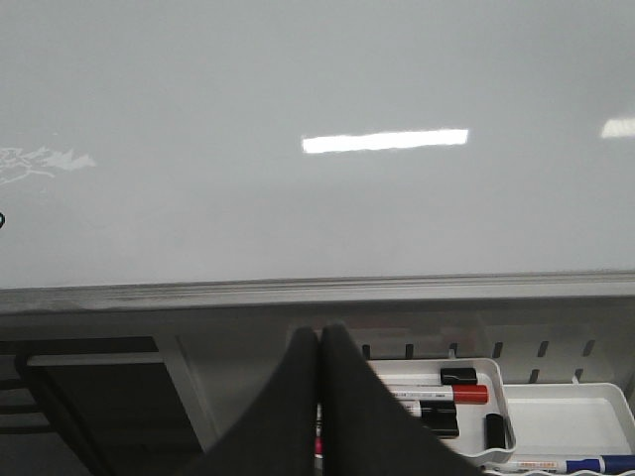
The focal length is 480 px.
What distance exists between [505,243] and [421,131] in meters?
0.098

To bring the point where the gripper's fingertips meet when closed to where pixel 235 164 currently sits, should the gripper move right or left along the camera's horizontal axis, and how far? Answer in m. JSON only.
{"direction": "left", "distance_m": 0.062}

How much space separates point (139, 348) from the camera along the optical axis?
0.456 meters

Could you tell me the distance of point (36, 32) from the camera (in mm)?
342

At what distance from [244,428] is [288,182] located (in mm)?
279

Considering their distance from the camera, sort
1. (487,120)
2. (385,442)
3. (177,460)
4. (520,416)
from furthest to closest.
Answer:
(177,460) > (520,416) > (487,120) > (385,442)

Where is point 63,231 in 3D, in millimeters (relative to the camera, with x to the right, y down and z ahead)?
(-190, 3, 361)

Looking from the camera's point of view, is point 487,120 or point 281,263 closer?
point 487,120

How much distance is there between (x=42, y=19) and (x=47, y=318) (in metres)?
0.218

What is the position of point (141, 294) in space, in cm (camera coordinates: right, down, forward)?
(-13.3, 4.9, 36.1)

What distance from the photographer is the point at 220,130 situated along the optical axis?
342mm

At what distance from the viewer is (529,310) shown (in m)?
0.349

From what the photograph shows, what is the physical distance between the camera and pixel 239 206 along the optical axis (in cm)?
34.9

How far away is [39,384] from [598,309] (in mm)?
503

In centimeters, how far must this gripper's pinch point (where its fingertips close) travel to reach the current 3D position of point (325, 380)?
2.8

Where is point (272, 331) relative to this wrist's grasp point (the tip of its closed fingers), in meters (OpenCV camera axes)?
(-0.045, 0.062, 0.320)

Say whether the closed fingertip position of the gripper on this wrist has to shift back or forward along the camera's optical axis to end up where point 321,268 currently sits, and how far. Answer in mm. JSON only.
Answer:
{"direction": "forward", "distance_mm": 234}

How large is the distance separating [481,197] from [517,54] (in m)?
0.096

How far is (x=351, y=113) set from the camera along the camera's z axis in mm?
334

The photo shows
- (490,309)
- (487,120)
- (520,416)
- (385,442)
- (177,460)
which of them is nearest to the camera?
(385,442)

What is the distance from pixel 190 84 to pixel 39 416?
39.5 centimetres

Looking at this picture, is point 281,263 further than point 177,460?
No

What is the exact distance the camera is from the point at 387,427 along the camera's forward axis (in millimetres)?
72

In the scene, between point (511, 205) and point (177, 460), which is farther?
point (177, 460)

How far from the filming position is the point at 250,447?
0.067 meters

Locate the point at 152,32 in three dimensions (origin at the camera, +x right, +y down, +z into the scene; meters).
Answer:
(-0.116, -0.134, 0.336)

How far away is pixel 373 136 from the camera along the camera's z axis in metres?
0.335
